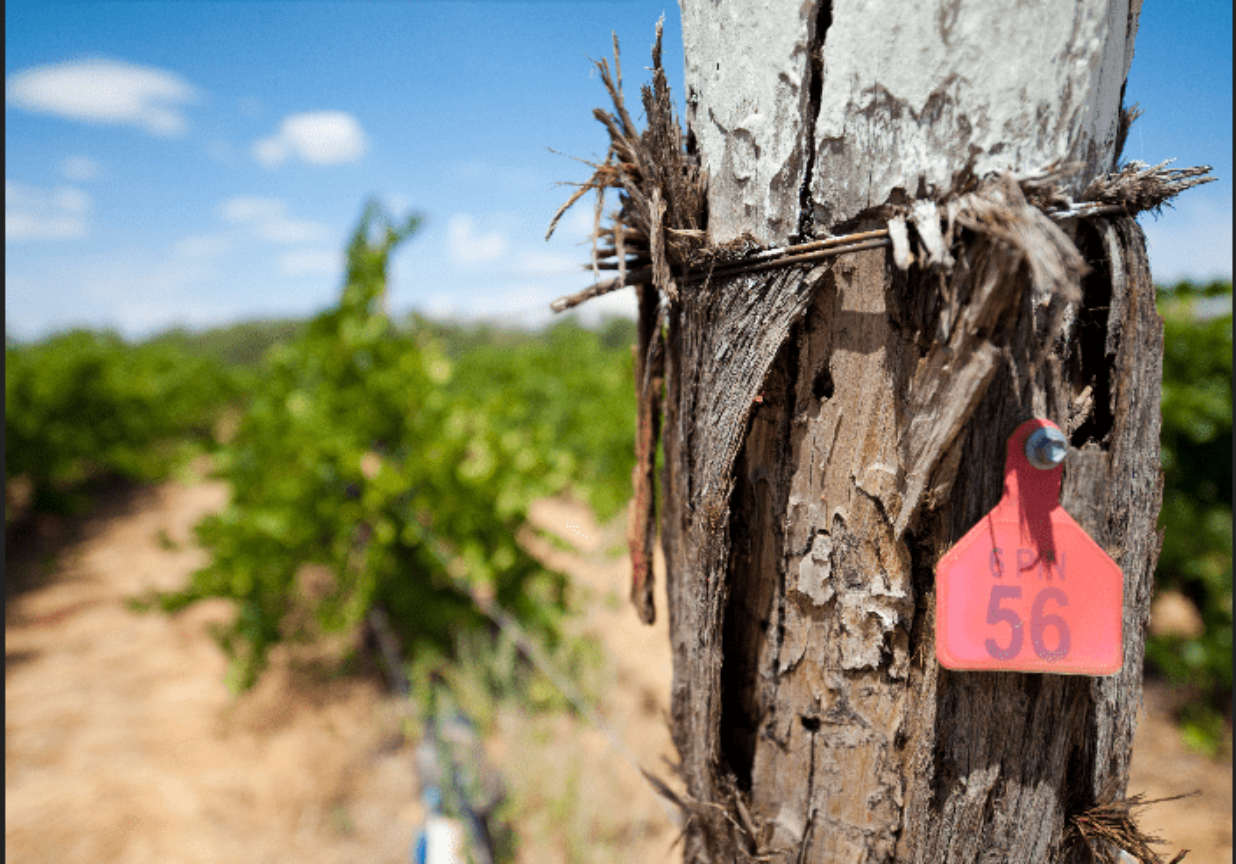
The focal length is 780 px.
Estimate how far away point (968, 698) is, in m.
0.257
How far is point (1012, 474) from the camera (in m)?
0.241
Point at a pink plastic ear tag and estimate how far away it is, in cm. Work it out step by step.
Location: (1030, 584)
Edges: (1017, 428), (1037, 670)
Apparent span = sqrt((1037 - 1017)**2 + (670 - 428)**2) = 243 px
Actual span ~ 7.6 cm
Distance from the camera = focal length * actual span / apparent span = 780 * 7.6 / 243 = 24.4 cm
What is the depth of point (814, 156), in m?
0.244
